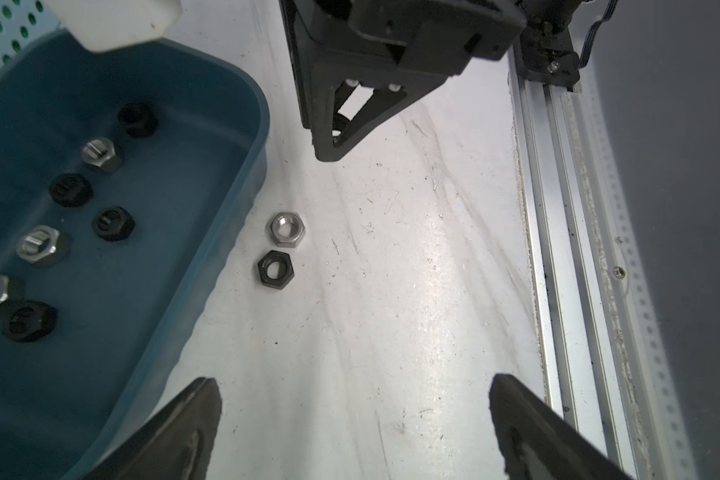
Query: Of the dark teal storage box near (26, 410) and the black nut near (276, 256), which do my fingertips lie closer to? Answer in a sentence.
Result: Of the black nut near (276, 256) and the dark teal storage box, the fingertips are closer to the black nut.
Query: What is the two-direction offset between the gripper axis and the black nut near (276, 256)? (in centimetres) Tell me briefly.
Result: You'd move 4.7 centimetres to the left and 2.6 centimetres down.
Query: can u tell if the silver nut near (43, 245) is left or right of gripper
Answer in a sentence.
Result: In this image, the silver nut near (43, 245) sits on the gripper's left.
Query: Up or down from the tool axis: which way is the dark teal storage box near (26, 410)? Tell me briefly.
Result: Go down.
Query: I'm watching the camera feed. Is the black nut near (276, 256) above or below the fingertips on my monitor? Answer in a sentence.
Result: The black nut near (276, 256) appears above the fingertips in the 2D image.
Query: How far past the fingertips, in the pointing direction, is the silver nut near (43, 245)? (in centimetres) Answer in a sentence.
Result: The along-axis distance from the fingertips to the silver nut near (43, 245) works out to 10.0 centimetres.
